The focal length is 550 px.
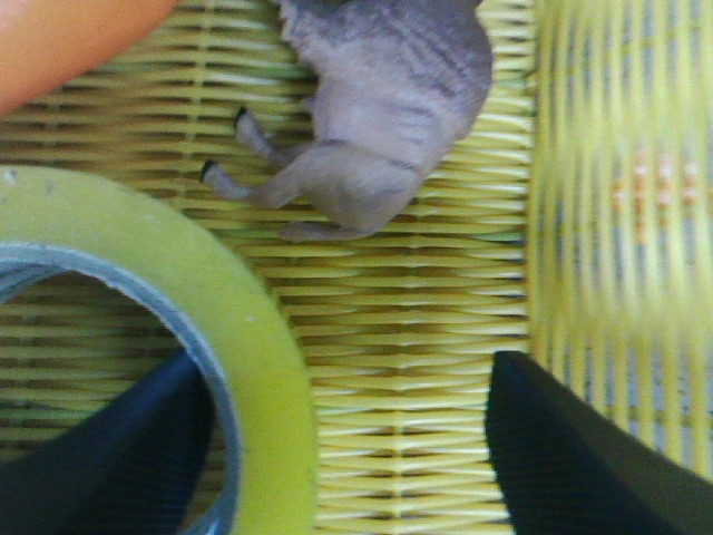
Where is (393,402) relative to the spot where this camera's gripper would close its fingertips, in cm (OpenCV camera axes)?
(0.9, 1.0, 4.0)

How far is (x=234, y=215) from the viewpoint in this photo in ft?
0.514

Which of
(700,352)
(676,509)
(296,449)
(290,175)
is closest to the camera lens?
(676,509)

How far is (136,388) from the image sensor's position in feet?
0.316

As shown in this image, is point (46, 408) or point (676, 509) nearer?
point (676, 509)

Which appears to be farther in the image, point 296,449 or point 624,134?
point 624,134

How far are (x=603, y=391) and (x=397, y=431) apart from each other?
5.5 centimetres

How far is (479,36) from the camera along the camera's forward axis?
14.1cm

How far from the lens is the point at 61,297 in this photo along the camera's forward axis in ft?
0.494

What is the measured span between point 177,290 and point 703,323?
111mm

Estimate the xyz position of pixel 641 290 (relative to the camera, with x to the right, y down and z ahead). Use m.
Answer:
(0.070, 0.009, 0.134)

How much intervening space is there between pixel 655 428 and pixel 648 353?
17 millimetres

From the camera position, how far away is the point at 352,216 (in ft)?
0.476

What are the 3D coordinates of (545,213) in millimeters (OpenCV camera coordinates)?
(55, -12, 158)

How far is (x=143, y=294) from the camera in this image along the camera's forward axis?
0.101 m

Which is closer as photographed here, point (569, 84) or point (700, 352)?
point (700, 352)

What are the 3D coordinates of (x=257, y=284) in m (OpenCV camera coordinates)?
(-0.018, 0.006, 0.101)

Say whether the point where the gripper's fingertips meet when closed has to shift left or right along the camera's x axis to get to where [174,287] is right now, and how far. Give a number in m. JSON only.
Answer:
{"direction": "left", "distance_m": 0.036}

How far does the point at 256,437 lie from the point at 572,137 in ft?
0.396

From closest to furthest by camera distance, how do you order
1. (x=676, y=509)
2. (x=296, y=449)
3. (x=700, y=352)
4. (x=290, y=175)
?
1. (x=676, y=509)
2. (x=296, y=449)
3. (x=700, y=352)
4. (x=290, y=175)

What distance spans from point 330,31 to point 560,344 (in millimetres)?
102

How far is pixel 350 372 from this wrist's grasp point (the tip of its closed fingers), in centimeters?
4.0

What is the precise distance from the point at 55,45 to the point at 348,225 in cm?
8.1

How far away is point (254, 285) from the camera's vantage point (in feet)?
0.332

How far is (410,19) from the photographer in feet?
0.443

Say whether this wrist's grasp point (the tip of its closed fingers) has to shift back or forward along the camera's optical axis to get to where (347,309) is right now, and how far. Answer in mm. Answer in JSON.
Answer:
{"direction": "forward", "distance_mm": 41}

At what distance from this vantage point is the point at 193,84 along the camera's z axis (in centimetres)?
15.7
